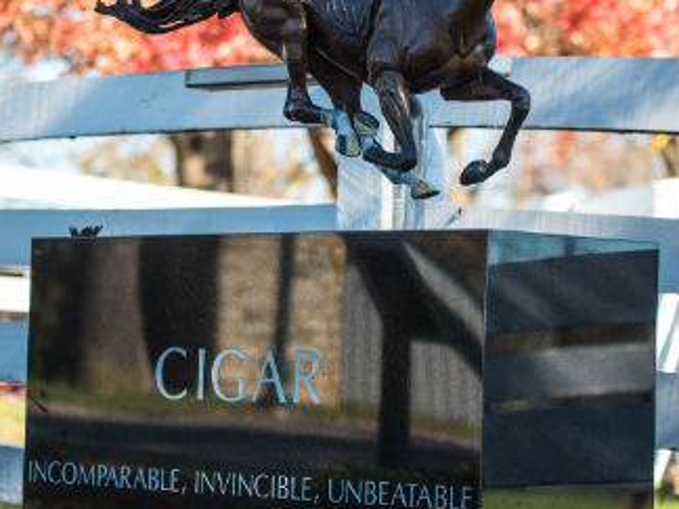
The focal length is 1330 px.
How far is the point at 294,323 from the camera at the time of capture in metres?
4.15

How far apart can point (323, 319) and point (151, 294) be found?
0.74 meters

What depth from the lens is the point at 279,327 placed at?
165 inches

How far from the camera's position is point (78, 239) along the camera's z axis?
473 centimetres

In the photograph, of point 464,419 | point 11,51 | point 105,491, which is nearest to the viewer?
point 464,419

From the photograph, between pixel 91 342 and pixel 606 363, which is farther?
pixel 91 342

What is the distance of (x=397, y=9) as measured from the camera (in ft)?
13.2

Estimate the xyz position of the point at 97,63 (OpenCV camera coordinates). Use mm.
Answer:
(-1919, -1515, 10620)

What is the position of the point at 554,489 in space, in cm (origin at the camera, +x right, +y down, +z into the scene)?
(61, 67, 378)

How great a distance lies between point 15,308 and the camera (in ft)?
28.7

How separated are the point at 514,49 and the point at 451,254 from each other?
6569 millimetres

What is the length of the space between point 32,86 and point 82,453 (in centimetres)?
245

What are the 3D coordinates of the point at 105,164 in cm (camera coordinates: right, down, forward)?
(-386, -149, 2216)

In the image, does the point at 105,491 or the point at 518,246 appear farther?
the point at 105,491

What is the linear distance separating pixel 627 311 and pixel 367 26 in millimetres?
1188

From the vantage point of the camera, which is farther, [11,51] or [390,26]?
[11,51]

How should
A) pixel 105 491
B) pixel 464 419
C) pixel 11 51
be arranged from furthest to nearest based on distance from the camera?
pixel 11 51, pixel 105 491, pixel 464 419

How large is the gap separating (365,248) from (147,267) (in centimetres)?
92

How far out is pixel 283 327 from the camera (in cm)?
418

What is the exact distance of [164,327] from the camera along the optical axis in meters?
4.48

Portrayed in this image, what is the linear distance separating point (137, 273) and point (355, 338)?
0.95m

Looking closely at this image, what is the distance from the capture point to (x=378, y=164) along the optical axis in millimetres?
4065

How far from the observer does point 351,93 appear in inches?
174
